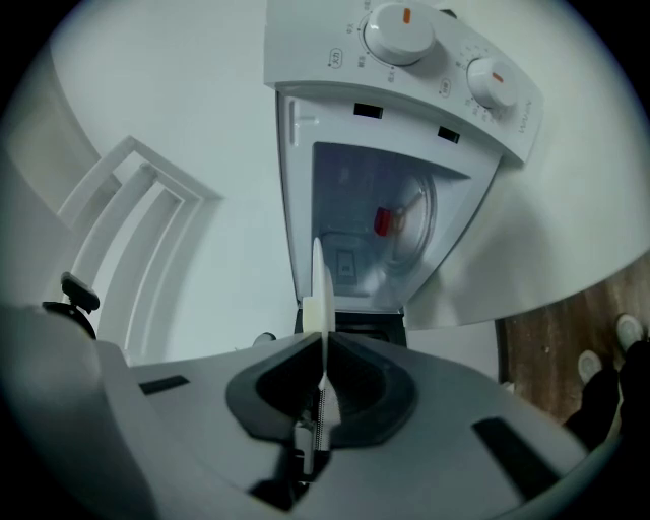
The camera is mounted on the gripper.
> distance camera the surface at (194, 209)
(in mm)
754 millimetres.
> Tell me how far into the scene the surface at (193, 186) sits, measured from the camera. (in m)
0.68 metres.
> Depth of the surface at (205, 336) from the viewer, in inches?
18 inches.
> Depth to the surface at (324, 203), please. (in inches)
18 inches.
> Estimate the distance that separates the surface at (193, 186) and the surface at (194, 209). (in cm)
14 centimetres.
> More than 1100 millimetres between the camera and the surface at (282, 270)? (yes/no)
No.
